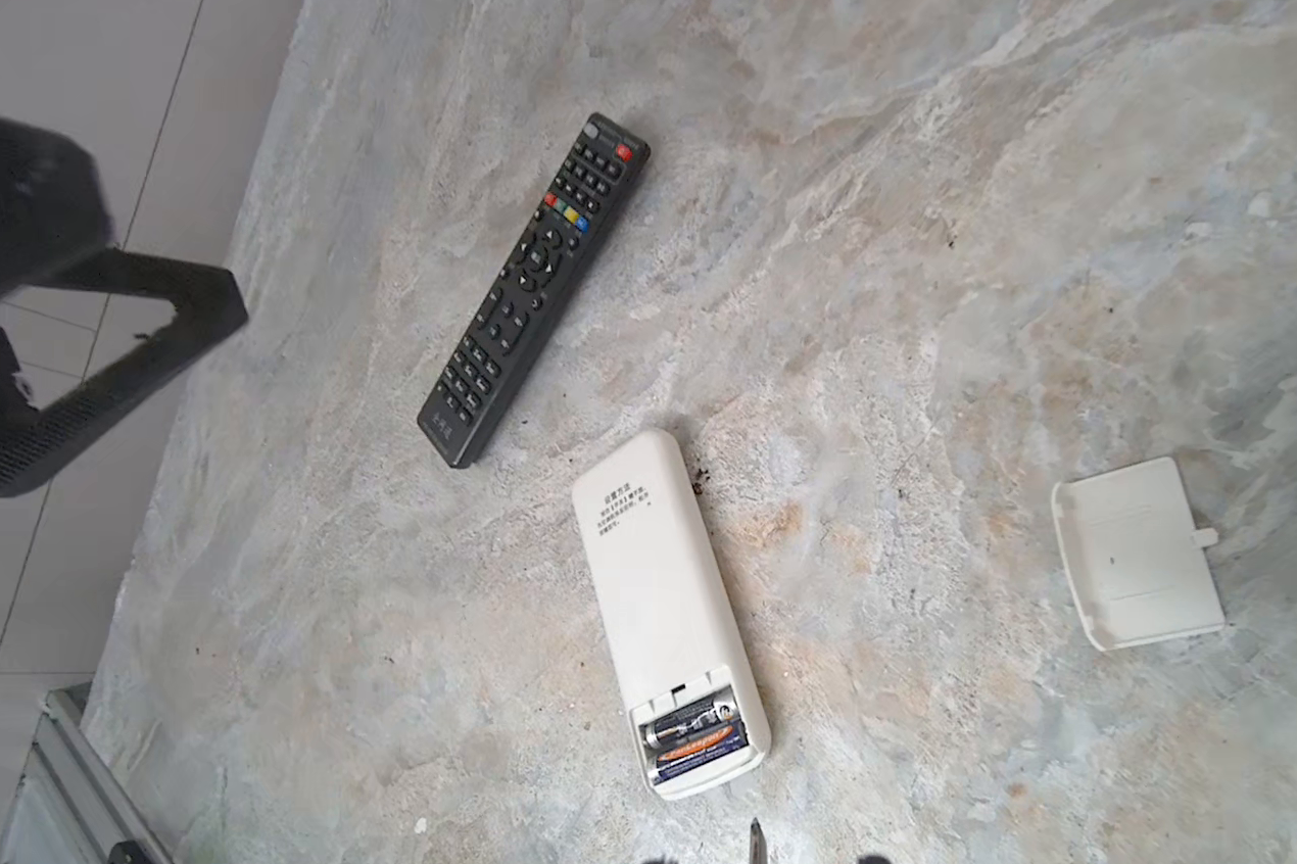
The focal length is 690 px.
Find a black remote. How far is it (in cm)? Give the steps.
Position in the image: (589, 192)
Opposite edges: (439, 452), (624, 130)
Size in pixels = √((624 − 439)² + (452 − 130)²) = 371 px
True size ≈ 17.4 cm
Depth = focal length × true size ÷ size in pixels = 690 × 17.4 ÷ 371 = 32.4 cm
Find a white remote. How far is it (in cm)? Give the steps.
Position in the image: (691, 703)
Opposite edges: (612, 454), (717, 784)
Size in pixels = √((717 − 612)² + (784 − 454)²) = 346 px
True size ≈ 13.0 cm
Depth = focal length × true size ÷ size in pixels = 690 × 13.0 ÷ 346 = 25.9 cm
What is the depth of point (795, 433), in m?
0.273
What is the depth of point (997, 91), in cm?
25.3
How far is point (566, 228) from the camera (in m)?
0.333
